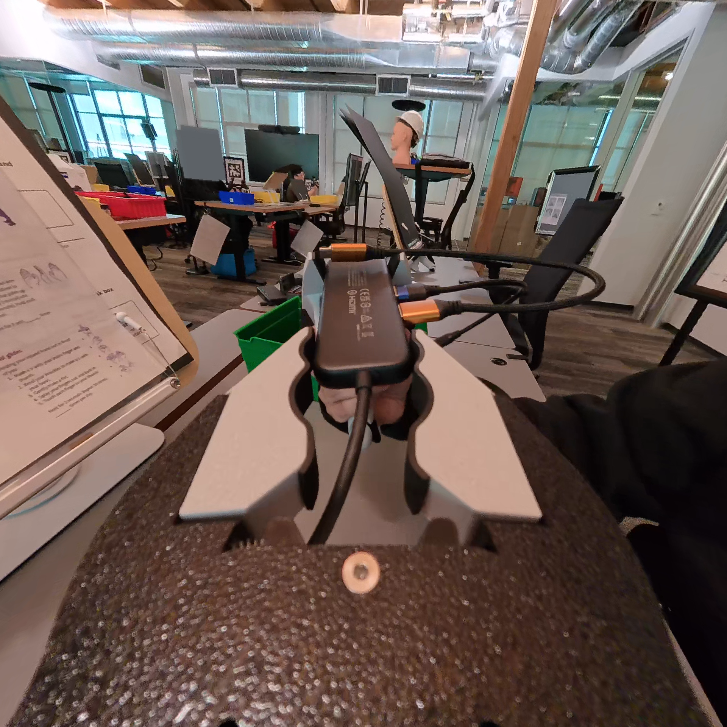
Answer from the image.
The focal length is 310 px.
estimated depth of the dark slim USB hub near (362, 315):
14.2 centimeters
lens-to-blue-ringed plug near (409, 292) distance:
18.6 centimeters
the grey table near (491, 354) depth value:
71.4 centimeters
